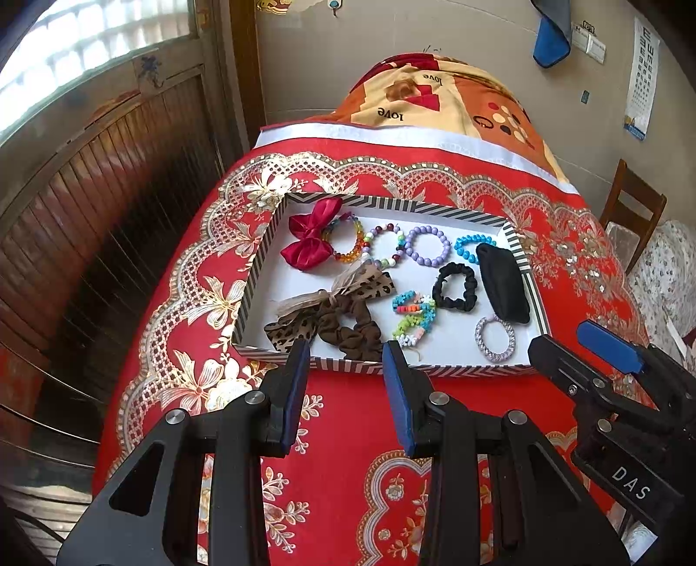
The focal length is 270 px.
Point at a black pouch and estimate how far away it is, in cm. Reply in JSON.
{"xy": [501, 276], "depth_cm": 27.4}
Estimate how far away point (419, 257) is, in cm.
32.1
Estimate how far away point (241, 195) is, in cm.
40.4
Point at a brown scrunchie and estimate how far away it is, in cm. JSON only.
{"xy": [361, 345], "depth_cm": 24.3}
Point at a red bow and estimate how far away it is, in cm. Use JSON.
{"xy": [303, 254], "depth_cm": 30.9}
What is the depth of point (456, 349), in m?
0.257
